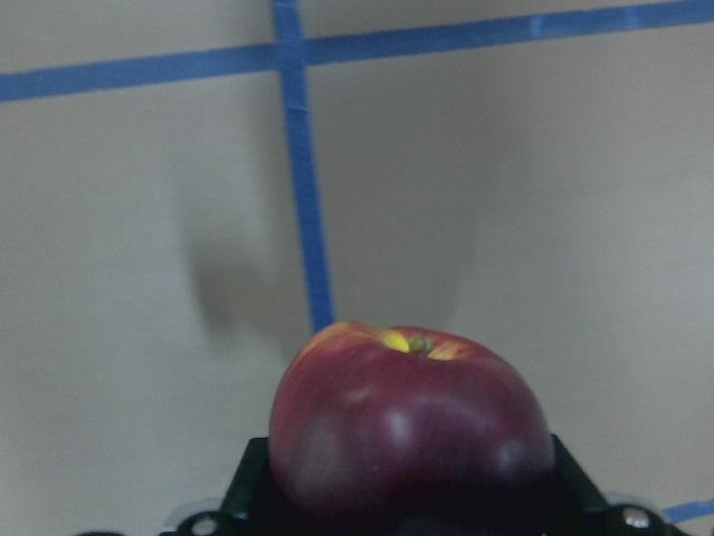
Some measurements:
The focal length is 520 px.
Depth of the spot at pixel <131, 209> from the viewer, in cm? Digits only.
21.2
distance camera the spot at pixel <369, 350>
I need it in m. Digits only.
0.158
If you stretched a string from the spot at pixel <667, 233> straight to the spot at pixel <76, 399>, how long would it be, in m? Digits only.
0.282
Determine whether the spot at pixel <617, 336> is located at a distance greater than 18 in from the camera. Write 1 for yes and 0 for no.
0
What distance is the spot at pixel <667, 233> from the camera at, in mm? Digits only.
249
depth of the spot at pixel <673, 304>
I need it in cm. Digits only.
25.7
